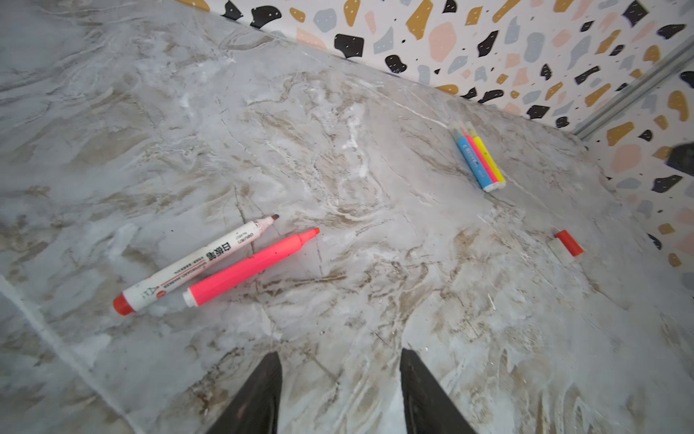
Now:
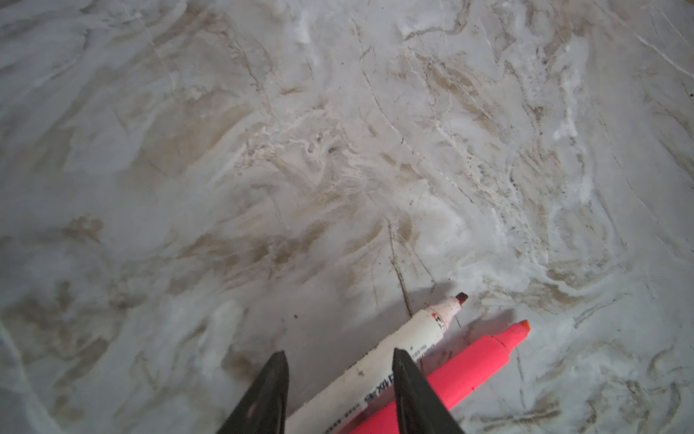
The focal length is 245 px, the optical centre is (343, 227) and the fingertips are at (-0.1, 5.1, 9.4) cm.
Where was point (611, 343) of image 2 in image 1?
[380, 243]
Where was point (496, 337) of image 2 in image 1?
[297, 235]
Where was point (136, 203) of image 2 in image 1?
[73, 178]
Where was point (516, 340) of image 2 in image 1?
[309, 236]
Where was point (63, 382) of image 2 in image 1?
[16, 263]
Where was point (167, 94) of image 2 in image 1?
[97, 129]
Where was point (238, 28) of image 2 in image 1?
[144, 101]
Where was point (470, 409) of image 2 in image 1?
[285, 275]
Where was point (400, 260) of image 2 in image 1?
[241, 204]
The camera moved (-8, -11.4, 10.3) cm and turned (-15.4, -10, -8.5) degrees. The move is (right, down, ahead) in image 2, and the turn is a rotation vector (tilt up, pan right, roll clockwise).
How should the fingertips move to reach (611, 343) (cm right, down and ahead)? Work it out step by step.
Same point in image 1: (380, 243)
Lens distortion: small
With the camera's turn undone = (380, 243) rotated by (15.4, 10, 8.5) degrees = (429, 185)
Parallax in x = 429 - 611 = -182 px
Pixels from centre = 429 - 343 = 86 px
Depth = (focal length * move right - pixels from centre * move ahead) / parallax = (245 * (-8) - 86 * 10.3) / (-182) = (-1960 - 885.8) / (-182) = -2845.8 / (-182) = 15.6 cm
Right of the camera ≈ 17.2 cm
Down from the camera ≈ 6.9 cm
Offset = (right, down, depth) - fingertips = (17.2, 6.9, 15.6) - (-0.1, 5.1, 9.4) = (17.3, 1.8, 6.2) cm
Between the fingers? no
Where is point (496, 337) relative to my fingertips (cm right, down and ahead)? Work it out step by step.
Same point in image 1: (297, 235)
Lens distortion: small
With the camera's turn undone = (297, 235) rotated by (15.4, 10, 8.5) degrees = (344, 165)
Parallax in y = 165 - 337 = -172 px
Pixels from centre = 165 - 227 = -62 px
Depth = (focal length * move down - pixels from centre * move ahead) / parallax = (245 * (-11.4) - (-62) * 10.3) / (-172) = (-2793 - (-638.6)) / (-172) = -2154.4 / (-172) = 12.5 cm
Right of the camera ≈ 7.9 cm
Down from the camera ≈ 5.2 cm
Offset = (right, down, depth) - fingertips = (7.9, 5.2, 12.5) - (-0.1, 5.1, 9.4) = (8.0, 0.1, 3.1) cm
Between the fingers? no
